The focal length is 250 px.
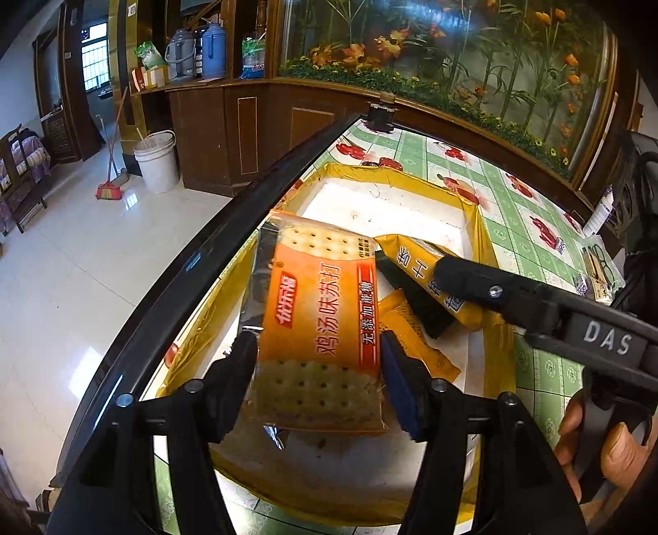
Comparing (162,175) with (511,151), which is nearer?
(511,151)

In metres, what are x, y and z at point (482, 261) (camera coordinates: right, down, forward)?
(0.154, -0.007, 0.199)

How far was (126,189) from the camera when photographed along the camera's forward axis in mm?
1528

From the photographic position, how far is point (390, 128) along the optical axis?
475mm

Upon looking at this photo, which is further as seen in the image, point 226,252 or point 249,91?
point 249,91

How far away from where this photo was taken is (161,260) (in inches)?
44.67

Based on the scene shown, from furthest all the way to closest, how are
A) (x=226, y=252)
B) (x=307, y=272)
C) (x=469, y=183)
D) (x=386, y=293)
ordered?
(x=469, y=183), (x=226, y=252), (x=386, y=293), (x=307, y=272)

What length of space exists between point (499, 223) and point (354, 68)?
3.597 feet

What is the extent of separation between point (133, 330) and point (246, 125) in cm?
135.3

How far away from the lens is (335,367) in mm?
99

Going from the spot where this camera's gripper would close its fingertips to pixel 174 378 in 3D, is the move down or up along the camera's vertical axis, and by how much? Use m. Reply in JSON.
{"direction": "down", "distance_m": 0.023}

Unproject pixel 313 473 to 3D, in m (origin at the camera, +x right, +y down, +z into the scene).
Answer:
(-0.002, 0.116, 0.111)

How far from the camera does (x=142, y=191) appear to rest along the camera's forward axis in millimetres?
1509

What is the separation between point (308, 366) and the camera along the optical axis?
0.098m

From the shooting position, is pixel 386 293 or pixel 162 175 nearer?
pixel 386 293

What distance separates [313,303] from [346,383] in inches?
1.51

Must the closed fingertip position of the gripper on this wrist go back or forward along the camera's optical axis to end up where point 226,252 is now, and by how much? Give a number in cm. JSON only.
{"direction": "forward", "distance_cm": 7.6}

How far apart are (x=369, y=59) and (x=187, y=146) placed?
45.28 inches

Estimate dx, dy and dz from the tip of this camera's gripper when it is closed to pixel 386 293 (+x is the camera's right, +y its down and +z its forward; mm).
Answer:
(53, -17, 55)

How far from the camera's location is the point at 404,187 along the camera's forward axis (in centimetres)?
26.4

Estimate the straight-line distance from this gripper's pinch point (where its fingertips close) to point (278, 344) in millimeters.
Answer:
34

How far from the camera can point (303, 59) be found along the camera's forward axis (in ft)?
3.192

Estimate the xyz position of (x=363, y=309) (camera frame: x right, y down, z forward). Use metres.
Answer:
(0.022, 0.018, 0.115)

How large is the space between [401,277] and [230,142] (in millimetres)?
1382

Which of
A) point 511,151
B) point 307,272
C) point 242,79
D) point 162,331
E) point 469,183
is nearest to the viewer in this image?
point 307,272

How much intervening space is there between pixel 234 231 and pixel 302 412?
0.179m

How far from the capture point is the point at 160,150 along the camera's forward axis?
1.284 m
